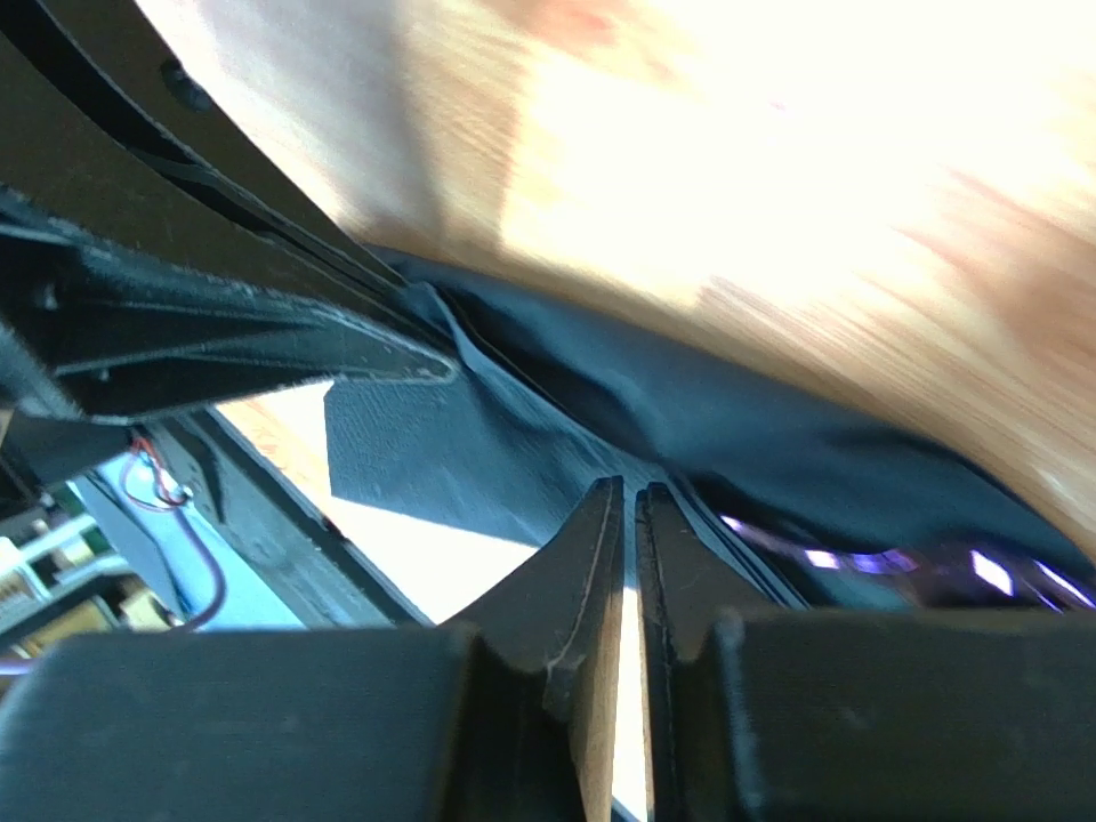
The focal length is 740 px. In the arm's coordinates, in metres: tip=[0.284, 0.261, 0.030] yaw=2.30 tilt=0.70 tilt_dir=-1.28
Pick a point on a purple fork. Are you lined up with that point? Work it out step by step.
Purple fork: pixel (937, 565)
Going straight down, the gripper lands at: (674, 452)
Offset right in the image ≈ 0.058 m
Offset up in the image ≈ 0.006 m (measured in the arm's xy plane; from this camera angle, the point appears below the landing spot)
Image right, in the arm's axes = (cos(yaw), sin(yaw)) = (cos(2.30), sin(2.30)) = (-0.666, 0.746)
Image up, in the arm's axes = (-sin(yaw), cos(yaw)) = (-0.746, -0.666)
Move = offset right × image right + offset up × image up = 0.058 × (-0.666, 0.746) + 0.006 × (-0.746, -0.666) = (-0.043, 0.039) m
Target = tip + move = (0.284, 0.261) + (-0.043, 0.039) = (0.241, 0.300) m
Distance to move = √((-0.043)² + 0.039²) = 0.058 m
Lined up (within 0.02 m)? 0.058 ≥ 0.02, so no
